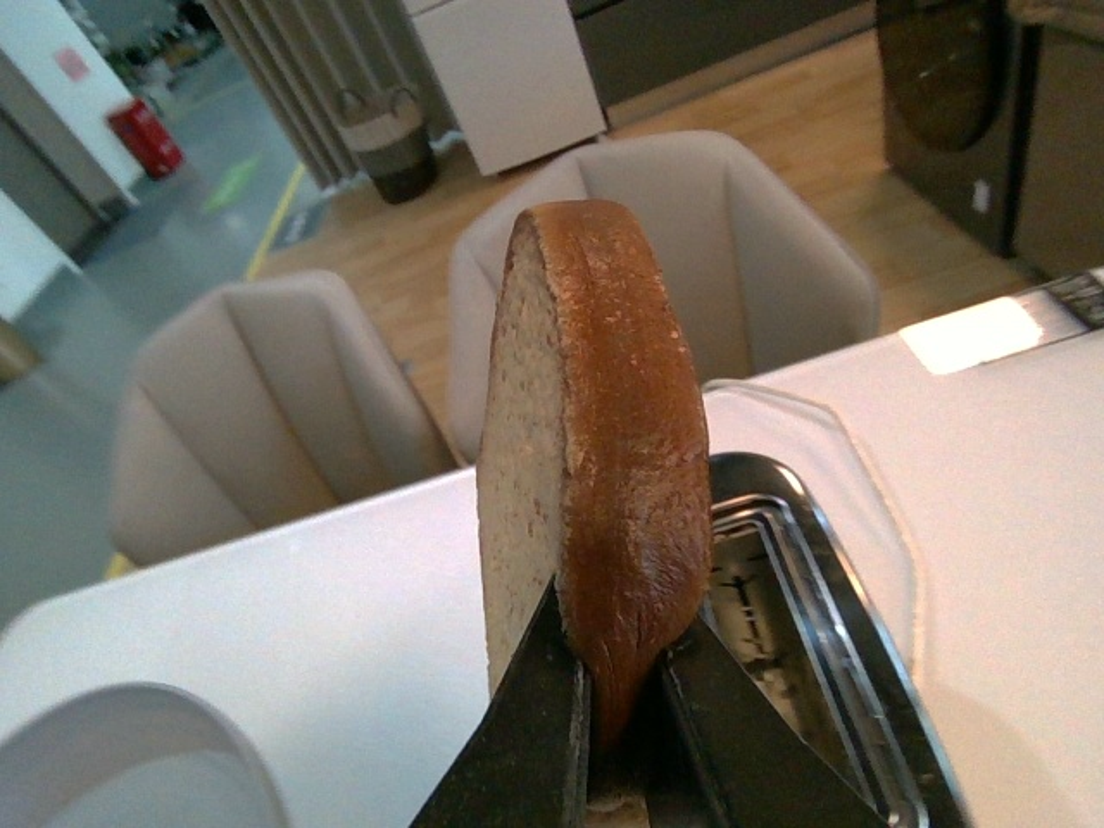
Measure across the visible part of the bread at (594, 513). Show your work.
True size ~ 7.7 cm
Opposite edges: (579, 203), (606, 747)
Apparent size = sqrt((606 - 579)**2 + (747 - 203)**2) = 545 px
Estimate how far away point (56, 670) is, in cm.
75.0
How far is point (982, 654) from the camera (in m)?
0.451
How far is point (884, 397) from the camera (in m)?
0.624
